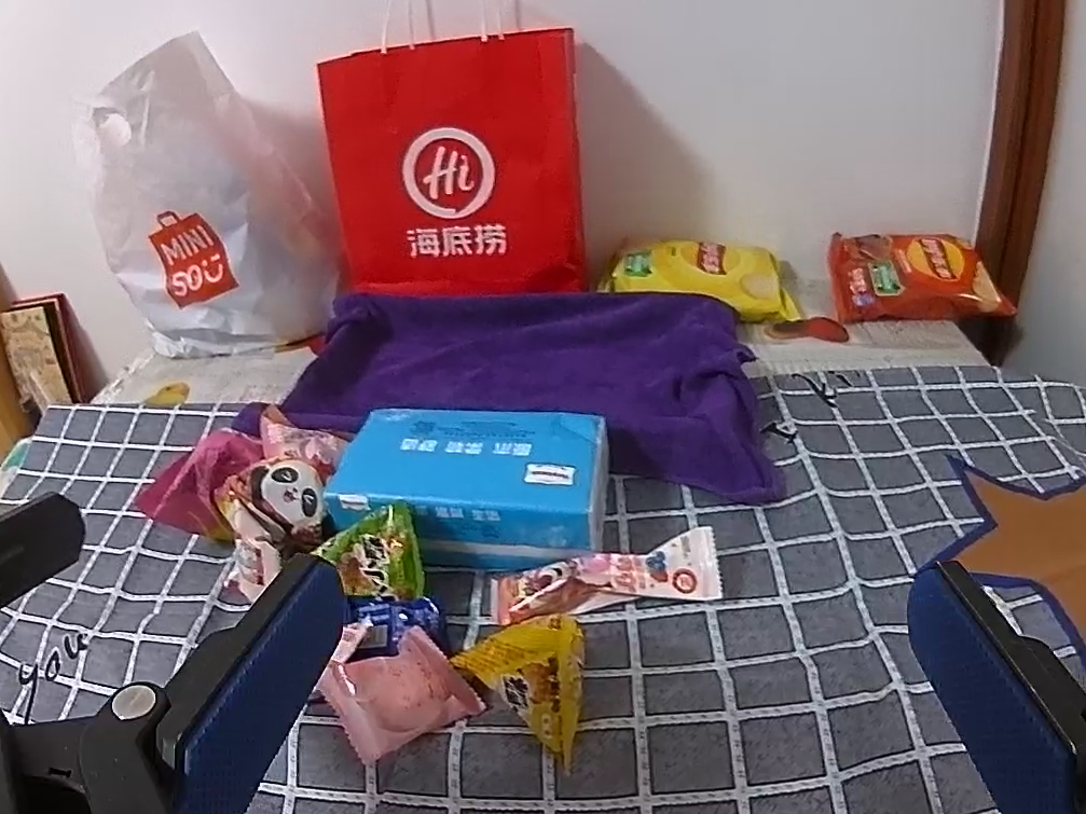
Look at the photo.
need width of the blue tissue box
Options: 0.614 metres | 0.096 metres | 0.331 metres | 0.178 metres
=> 0.096 metres
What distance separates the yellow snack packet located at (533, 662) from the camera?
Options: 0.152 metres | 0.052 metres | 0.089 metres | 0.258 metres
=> 0.258 metres
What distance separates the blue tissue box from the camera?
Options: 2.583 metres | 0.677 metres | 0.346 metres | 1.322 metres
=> 0.346 metres
